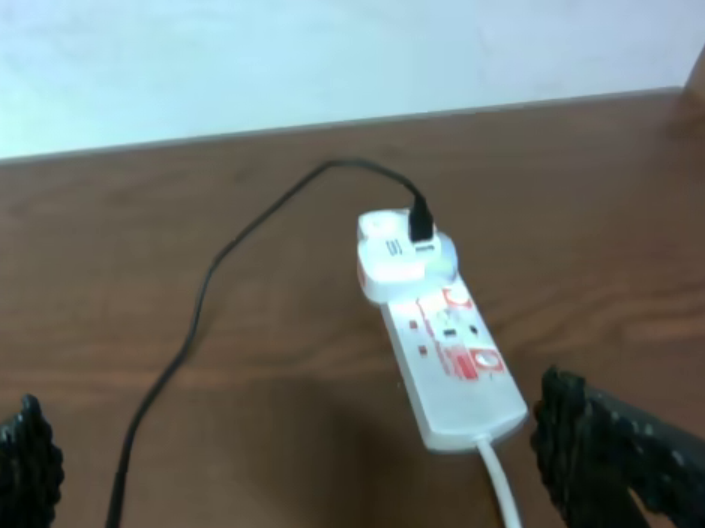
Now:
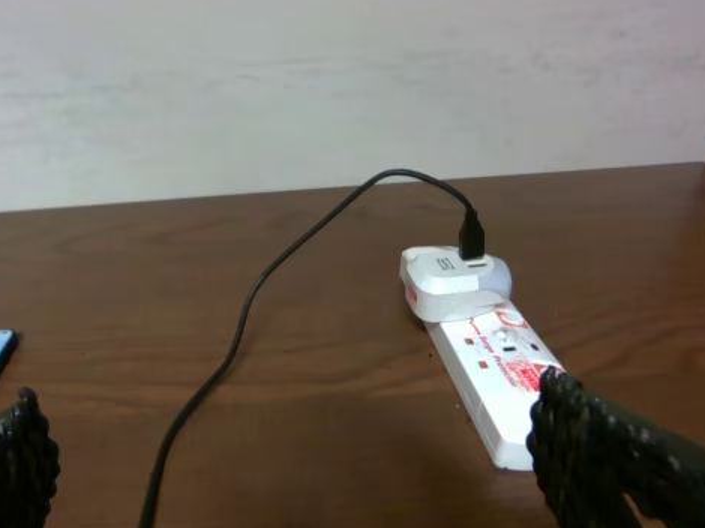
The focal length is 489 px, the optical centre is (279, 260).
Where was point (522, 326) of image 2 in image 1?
[466, 304]
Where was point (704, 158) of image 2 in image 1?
[683, 82]
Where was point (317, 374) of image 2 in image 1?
[271, 354]
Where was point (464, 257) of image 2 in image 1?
[413, 238]
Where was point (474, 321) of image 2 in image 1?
[420, 301]
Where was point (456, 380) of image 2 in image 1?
[399, 360]
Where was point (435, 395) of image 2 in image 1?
[380, 373]
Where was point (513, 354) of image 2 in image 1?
[452, 339]
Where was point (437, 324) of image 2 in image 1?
[384, 304]
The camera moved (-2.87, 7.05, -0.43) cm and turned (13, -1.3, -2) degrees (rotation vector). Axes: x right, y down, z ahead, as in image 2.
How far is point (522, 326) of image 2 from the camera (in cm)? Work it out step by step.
In image 1: (466, 304)
Lens distortion: small
Without the rotation = (466, 304) rotated by (-13, 1.3, 2) degrees = (485, 428)
Shift in y = 428 − 326 = 102 px
Pixels from centre = 428 − 260 = 168 px
Depth = (focal length × move down − pixels from centre × move ahead) / shift = (489 × 7.05 − 168 × (-0.43)) / 102 = (3447.45 − (-72.24)) / 102 = 3519.69 / 102 = 34.5 cm
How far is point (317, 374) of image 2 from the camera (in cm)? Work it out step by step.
In image 1: (271, 354)
Lens distortion: small
Without the rotation = (271, 354) rotated by (-13, 1.3, 2) degrees = (276, 476)
Shift in y = 476 − 374 = 102 px
Pixels from centre = 476 − 260 = 216 px
Depth = (focal length × move down − pixels from centre × move ahead) / shift = (489 × 7.05 − 216 × (-0.43)) / 102 = (3447.45 − (-92.88)) / 102 = 3540.33 / 102 = 34.7 cm
